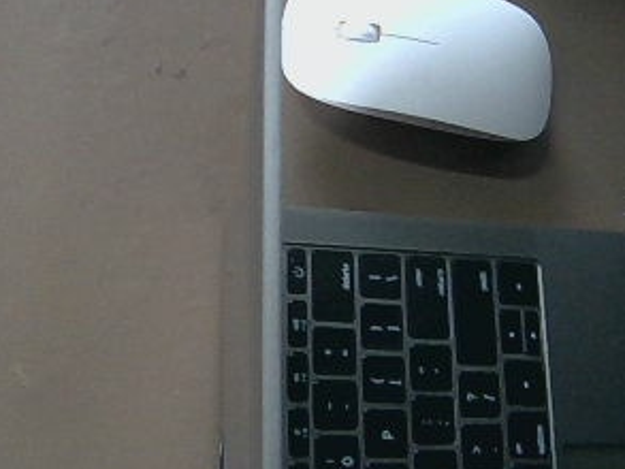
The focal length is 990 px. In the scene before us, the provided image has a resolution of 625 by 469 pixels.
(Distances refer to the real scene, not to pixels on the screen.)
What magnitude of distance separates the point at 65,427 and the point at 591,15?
0.276 meters

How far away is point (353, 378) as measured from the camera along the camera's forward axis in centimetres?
33.3

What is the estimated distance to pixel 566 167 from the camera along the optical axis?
0.415 m

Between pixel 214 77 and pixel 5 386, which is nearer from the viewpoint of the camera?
pixel 5 386

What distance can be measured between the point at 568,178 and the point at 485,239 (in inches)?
2.76

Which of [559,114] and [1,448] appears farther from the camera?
[559,114]

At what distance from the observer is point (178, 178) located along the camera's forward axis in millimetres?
360

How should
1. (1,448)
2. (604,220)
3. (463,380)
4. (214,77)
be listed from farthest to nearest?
(604,220), (214,77), (463,380), (1,448)

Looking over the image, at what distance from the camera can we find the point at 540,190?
0.409m

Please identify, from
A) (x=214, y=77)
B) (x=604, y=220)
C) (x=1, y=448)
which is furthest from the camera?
(x=604, y=220)

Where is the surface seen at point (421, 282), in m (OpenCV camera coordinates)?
(0.037, 0.017, 0.350)

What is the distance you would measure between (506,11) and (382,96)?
0.067m

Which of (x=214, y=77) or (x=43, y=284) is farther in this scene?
(x=214, y=77)

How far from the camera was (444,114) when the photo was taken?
380 mm

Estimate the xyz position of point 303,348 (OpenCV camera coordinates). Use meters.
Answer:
(-0.003, 0.038, 0.329)

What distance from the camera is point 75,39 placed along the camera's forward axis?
1.174 ft

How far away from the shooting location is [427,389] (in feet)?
1.119

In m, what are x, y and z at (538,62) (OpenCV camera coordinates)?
(0.089, -0.068, 0.405)

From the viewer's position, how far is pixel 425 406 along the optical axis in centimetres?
33.9

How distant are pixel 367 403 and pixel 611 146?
16.7 cm

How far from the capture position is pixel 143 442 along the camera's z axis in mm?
337

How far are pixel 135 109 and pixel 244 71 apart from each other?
0.046 meters

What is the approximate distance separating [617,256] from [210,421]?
164 mm
